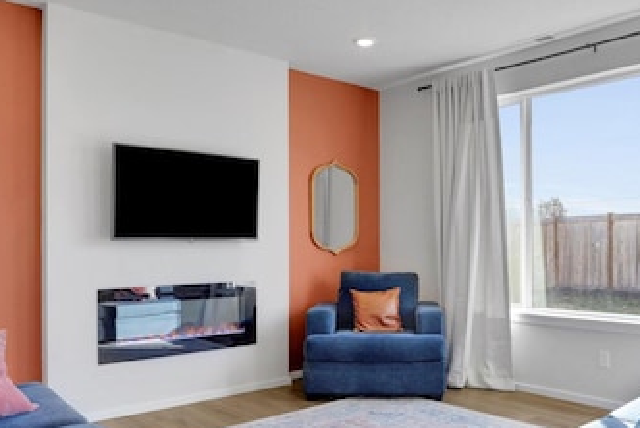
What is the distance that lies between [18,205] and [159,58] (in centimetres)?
133

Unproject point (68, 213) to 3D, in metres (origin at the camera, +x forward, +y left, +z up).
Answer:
(3.89, 1.56, 0.00)

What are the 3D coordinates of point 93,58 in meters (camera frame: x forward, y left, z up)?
(3.99, 1.43, 0.99)

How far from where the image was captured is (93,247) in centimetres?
396

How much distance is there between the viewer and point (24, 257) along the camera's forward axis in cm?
382

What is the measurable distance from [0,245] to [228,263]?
1.46m

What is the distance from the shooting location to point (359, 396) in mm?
4174

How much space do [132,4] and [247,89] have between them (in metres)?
1.09

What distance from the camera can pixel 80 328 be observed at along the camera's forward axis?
12.7 feet

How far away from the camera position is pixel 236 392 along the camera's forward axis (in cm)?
446

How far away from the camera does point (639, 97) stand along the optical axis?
3882 millimetres

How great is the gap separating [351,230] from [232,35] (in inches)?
78.8

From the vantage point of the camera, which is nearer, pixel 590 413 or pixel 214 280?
pixel 590 413

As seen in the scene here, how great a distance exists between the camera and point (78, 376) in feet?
12.6

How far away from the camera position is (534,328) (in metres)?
4.29

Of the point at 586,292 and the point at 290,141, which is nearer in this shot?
the point at 586,292

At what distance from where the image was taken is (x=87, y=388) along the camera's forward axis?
3874mm

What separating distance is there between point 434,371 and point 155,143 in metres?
2.52

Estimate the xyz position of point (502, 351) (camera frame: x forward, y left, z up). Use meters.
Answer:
(4.37, -1.40, -1.06)

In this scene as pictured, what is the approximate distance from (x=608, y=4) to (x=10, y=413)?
383 centimetres
